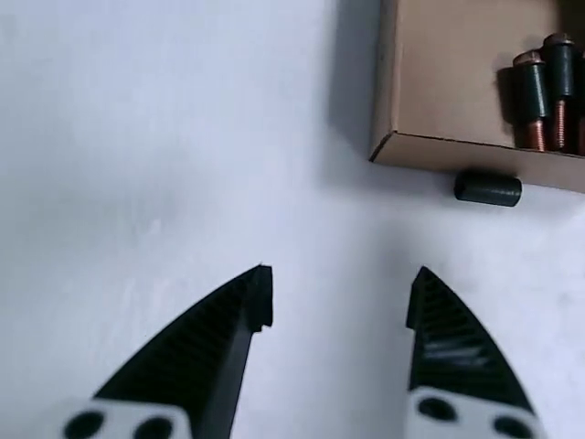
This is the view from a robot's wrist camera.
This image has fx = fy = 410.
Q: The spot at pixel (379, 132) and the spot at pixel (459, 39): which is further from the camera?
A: spot at pixel (459, 39)
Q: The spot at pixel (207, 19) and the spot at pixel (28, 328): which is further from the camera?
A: spot at pixel (207, 19)
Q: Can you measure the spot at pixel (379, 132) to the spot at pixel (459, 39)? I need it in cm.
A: 10.6
